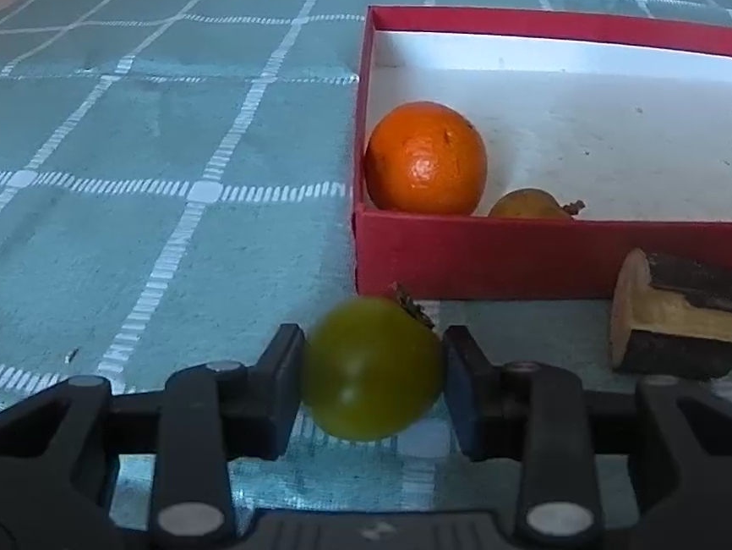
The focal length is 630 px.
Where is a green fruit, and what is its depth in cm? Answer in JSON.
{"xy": [372, 361], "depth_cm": 13.0}
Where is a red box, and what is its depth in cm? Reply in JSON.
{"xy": [691, 133], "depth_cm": 28.3}
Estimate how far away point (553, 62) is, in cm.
33.4
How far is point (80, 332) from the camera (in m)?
0.176
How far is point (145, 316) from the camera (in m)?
0.184
